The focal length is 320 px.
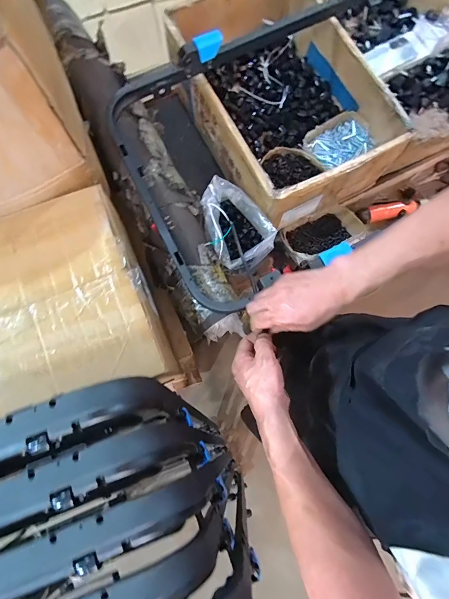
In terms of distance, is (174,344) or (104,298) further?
(174,344)

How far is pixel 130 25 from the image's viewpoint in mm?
1643

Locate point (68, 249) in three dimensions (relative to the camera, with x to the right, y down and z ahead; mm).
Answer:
(-255, -80, 518)

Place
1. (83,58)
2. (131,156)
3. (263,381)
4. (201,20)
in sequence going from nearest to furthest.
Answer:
(263,381)
(131,156)
(83,58)
(201,20)

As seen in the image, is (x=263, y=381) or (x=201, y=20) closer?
(x=263, y=381)

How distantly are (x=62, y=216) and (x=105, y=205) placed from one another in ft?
0.238

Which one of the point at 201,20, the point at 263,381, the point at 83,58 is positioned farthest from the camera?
the point at 201,20

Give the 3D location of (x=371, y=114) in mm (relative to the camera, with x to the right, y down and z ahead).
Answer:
(329, -414, 752)

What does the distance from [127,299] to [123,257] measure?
0.219 feet

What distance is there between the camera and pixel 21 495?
12.96 inches

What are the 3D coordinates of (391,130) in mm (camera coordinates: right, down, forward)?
(360, -364, 725)

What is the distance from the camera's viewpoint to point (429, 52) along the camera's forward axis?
84.8 centimetres

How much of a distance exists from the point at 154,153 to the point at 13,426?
52.2cm

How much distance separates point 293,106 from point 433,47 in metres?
0.368

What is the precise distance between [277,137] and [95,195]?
0.519 meters

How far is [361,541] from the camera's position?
0.360 meters

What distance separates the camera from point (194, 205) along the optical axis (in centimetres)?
65.7

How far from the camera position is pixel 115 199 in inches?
25.63

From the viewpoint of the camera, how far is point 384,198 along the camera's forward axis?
2.860 feet

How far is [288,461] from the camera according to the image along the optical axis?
16.10 inches

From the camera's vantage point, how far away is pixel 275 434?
1.403 ft

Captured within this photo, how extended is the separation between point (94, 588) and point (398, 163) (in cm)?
98.5

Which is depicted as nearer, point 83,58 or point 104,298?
point 104,298
